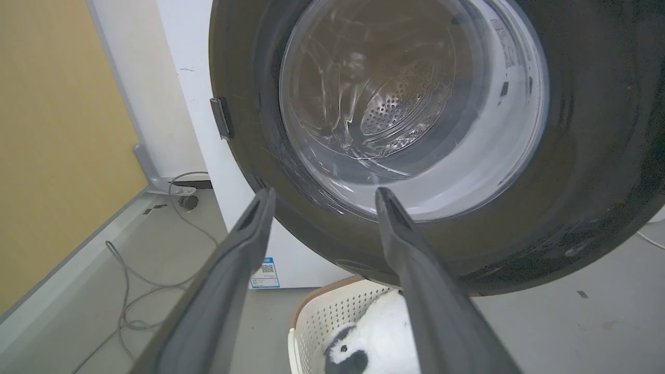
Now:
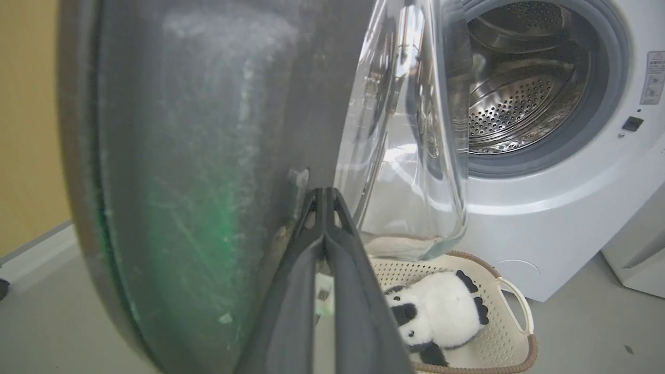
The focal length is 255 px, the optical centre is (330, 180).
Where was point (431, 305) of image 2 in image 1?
[382, 342]
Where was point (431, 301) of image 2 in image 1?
[381, 337]
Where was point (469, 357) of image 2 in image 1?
out of view
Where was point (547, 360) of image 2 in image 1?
[516, 341]
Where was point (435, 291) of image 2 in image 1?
[382, 322]
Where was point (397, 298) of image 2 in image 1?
[344, 348]
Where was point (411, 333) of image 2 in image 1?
out of view
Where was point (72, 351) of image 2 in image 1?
out of view
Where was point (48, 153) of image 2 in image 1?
out of view
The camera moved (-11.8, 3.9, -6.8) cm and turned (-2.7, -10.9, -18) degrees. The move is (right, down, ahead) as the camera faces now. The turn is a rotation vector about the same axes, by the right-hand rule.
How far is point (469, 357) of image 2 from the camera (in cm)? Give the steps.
Match in image 1: out of view, so can't triangulate
Depth by eye ~ 48.0 cm
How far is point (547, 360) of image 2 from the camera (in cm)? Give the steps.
Match in image 1: (516, 341)
Lens distortion: too large to triangulate
Depth by eye ~ 52.3 cm
